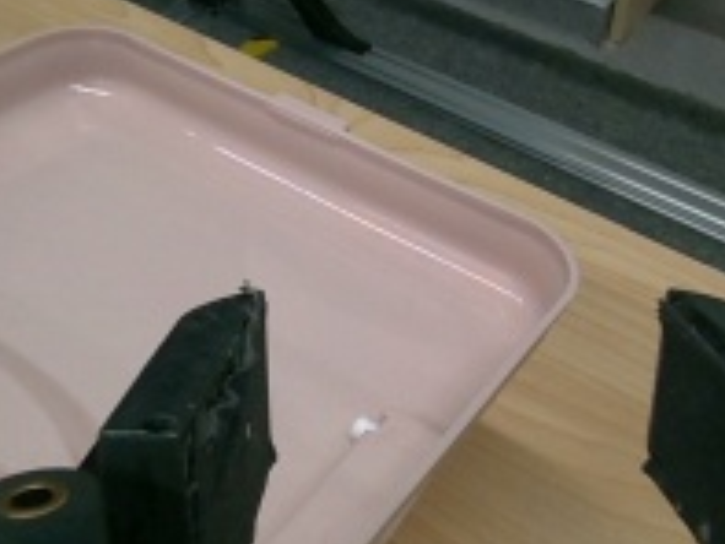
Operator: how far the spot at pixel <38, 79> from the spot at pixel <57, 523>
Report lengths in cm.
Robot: approx 26.9 centimeters
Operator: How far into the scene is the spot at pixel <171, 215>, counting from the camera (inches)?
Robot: Roughly 10.4 inches from the viewpoint.
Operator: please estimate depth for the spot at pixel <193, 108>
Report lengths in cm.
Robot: It's about 29.1 centimeters away.
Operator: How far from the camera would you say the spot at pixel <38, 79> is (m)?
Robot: Somewhere near 0.299 meters.
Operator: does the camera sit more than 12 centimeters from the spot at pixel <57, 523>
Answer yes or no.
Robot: no
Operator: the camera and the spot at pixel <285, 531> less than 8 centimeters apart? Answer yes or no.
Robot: no
